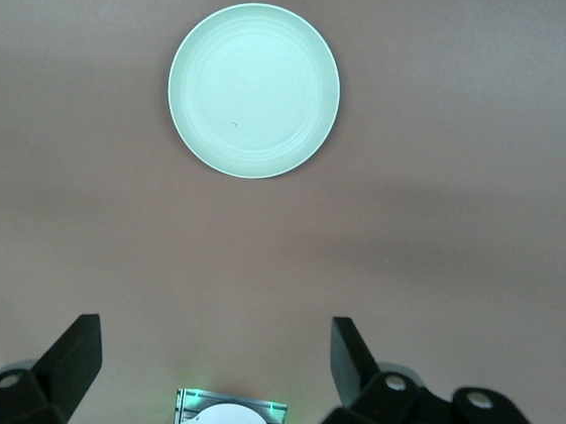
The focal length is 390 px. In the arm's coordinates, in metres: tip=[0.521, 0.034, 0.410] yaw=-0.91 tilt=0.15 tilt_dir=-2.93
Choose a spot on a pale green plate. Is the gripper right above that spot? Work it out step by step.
Pale green plate: pixel (255, 80)
Where the gripper would land: (253, 154)
Gap right in the image: about 0.004 m
Gap up in the image: about 0.102 m
Image right, in the arm's axes = (cos(yaw), sin(yaw)) = (cos(-0.91), sin(-0.91)) = (0.614, -0.790)
Image up, in the arm's axes = (-sin(yaw), cos(yaw)) = (0.790, 0.614)
Move = gap right * image right + gap up * image up = 0.004 * (0.614, -0.790) + 0.102 * (0.790, 0.614) = (0.083, 0.059) m
Goal = tip + move = (0.521, 0.034) + (0.083, 0.059) = (0.604, 0.093) m
Distance to move = sqrt(0.083^2 + 0.059^2) = 0.102 m
Lined up (within 0.02 m)? 0.102 >= 0.02, so no
